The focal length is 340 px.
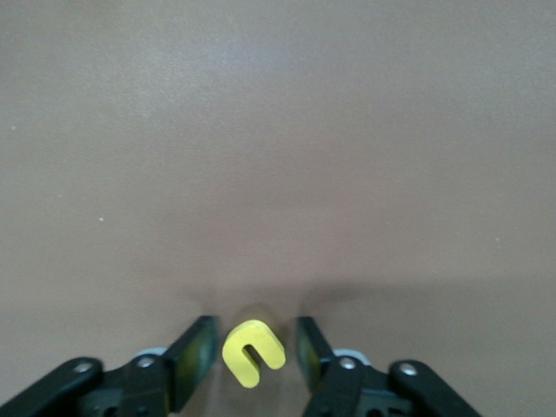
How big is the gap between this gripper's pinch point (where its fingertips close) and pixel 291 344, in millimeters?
19

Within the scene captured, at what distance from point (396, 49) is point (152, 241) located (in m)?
0.138

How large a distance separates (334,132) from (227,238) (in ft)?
0.221

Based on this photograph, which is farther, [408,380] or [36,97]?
[36,97]

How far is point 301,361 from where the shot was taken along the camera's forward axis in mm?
142

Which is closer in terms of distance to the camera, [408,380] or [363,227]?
[408,380]

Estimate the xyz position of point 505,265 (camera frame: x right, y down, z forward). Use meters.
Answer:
(0.101, 0.025, 0.150)

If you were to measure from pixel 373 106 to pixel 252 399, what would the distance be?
14.4cm

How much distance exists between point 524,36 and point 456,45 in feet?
0.096

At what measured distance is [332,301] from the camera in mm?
152

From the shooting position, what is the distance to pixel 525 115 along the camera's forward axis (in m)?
0.147

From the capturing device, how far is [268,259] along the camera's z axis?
15.2 cm

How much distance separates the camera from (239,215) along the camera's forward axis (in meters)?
0.151

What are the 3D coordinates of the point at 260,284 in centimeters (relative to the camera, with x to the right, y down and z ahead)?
(-0.9, 3.4, 15.2)

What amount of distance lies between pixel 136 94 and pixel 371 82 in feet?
0.341

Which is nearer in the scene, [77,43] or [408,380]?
[408,380]

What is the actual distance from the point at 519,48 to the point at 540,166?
5.3 centimetres

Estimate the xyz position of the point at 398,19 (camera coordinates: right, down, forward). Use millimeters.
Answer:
(52, -83, 146)

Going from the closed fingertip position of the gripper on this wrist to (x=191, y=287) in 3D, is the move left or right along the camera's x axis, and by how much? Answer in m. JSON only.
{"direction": "left", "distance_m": 0.029}

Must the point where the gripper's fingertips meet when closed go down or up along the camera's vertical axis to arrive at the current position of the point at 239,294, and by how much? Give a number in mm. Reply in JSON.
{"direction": "up", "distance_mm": 21}

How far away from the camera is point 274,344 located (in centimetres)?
14.4

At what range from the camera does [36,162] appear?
151 millimetres

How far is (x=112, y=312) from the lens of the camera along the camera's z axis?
154 mm

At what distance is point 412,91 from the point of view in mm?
147

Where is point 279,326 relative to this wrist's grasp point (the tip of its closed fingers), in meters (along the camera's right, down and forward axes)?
(0.010, -0.007, -0.011)
